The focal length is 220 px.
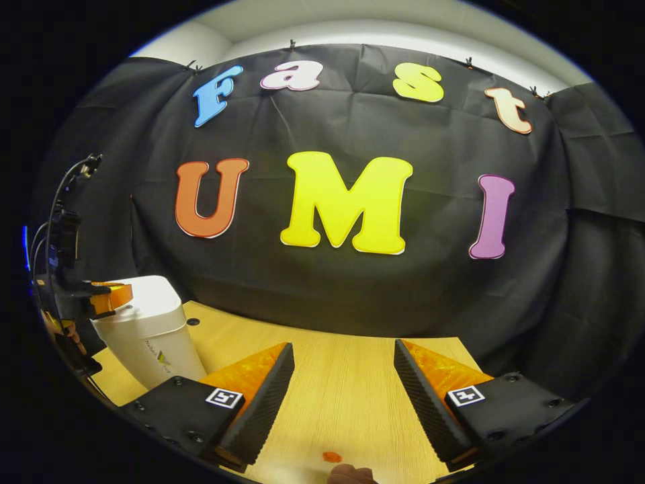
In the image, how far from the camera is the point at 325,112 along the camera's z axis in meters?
0.586

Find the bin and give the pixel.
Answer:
(146, 330)

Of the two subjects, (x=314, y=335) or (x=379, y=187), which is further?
(x=314, y=335)

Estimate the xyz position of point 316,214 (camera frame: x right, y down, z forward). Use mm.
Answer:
(-19, -90, 610)

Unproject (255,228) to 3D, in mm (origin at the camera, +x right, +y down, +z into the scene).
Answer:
(-208, -49, 645)

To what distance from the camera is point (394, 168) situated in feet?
1.834

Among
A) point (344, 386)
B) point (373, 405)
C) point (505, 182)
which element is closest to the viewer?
point (373, 405)

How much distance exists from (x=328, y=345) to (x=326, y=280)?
9.49 inches

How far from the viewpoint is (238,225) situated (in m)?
0.653

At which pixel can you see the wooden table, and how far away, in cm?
(344,396), 38.8 cm

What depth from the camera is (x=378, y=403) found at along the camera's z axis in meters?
0.358

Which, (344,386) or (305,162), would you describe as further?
(305,162)

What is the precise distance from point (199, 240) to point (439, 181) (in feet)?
2.693

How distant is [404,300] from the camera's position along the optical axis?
60.5 cm

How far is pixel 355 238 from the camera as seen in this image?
0.599 metres

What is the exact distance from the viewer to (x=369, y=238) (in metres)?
0.592

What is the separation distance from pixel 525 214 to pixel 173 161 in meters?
1.374

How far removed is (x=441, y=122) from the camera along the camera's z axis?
21.00 inches

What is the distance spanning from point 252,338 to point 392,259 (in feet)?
1.711
